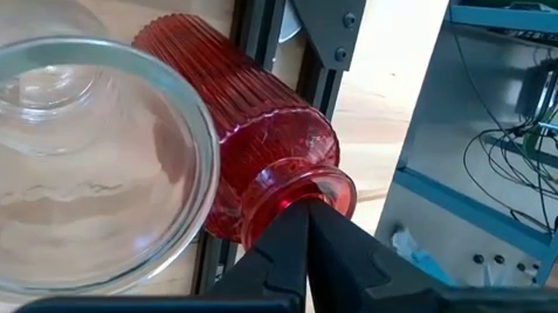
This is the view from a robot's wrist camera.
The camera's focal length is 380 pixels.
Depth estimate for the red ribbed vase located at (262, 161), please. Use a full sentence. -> The red ribbed vase located at (262, 161) lies at roughly 4.6in from the camera.
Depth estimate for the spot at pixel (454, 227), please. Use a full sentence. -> The spot at pixel (454, 227) lies at roughly 88.6in from the camera.
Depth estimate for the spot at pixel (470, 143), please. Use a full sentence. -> The spot at pixel (470, 143) lies at roughly 69.8in from the camera.
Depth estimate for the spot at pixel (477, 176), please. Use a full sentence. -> The spot at pixel (477, 176) lies at roughly 76.3in from the camera.
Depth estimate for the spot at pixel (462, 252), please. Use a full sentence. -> The spot at pixel (462, 252) lies at roughly 96.7in from the camera.
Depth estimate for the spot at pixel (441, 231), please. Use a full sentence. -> The spot at pixel (441, 231) lies at roughly 85.9in from the camera.
